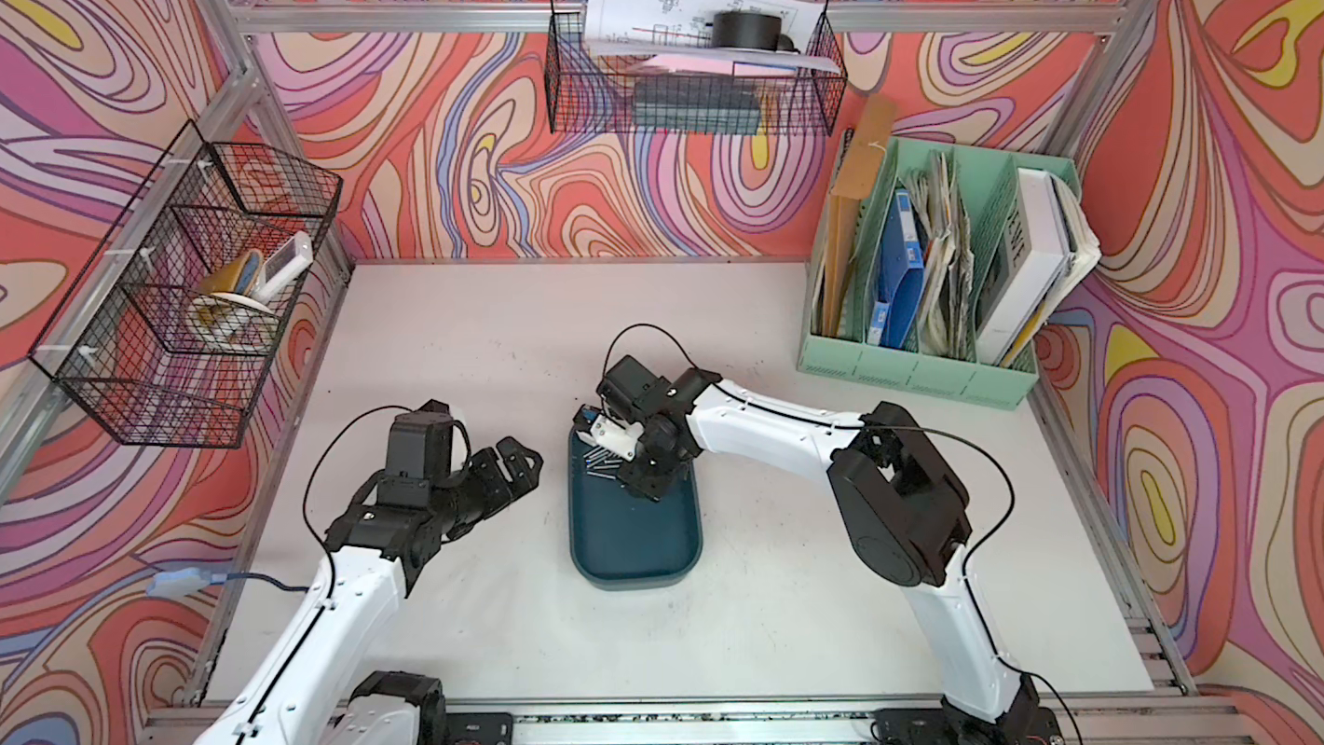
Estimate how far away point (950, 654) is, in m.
0.619
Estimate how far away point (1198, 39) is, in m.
0.817
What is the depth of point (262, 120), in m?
1.005
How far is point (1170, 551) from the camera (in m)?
0.864
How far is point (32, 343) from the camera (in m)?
0.588
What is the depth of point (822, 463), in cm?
57.0
